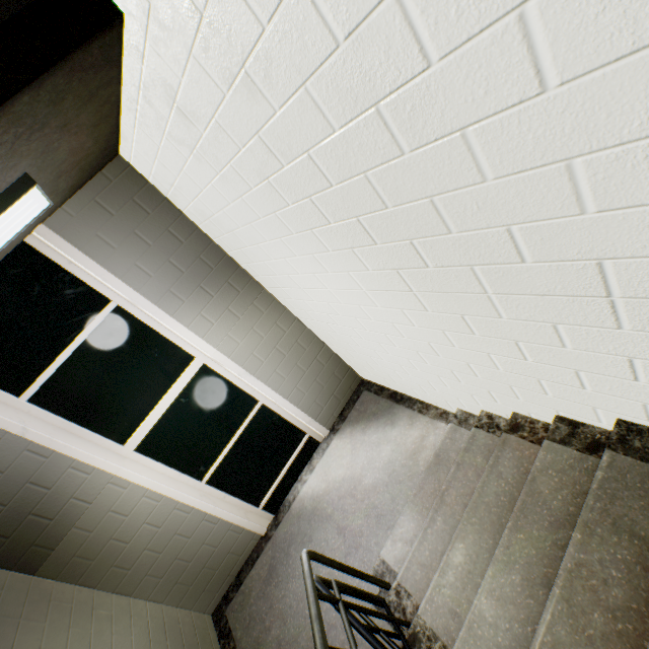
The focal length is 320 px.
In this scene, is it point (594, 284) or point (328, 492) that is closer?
point (594, 284)

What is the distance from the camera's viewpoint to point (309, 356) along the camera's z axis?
3725 mm

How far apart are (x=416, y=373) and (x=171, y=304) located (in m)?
2.22

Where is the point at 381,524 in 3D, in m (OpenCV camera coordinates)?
(0.50, 1.75, 2.84)

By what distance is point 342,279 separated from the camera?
6.76ft

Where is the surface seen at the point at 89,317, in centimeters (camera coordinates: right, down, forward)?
(-198, -6, 273)

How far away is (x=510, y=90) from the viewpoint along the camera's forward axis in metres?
0.72

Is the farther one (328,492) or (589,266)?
(328,492)

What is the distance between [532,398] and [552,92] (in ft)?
5.45

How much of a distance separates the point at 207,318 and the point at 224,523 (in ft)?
7.07

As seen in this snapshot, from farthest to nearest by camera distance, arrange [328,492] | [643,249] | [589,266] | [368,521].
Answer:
[328,492] → [368,521] → [589,266] → [643,249]

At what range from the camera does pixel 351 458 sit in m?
3.49

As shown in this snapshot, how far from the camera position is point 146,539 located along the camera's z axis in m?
2.99

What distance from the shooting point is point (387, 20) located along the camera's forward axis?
75 cm

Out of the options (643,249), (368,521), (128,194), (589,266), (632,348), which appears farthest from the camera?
(368,521)

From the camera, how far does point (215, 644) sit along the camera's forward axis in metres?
3.10

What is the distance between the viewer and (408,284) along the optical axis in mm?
1644

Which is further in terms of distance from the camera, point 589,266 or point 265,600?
point 265,600

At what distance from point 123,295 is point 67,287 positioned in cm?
42

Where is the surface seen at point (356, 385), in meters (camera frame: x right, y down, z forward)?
(0.41, 0.78, 4.15)

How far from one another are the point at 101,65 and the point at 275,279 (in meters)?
1.74

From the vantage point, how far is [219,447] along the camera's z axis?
346 centimetres

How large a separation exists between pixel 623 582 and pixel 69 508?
11.6 feet
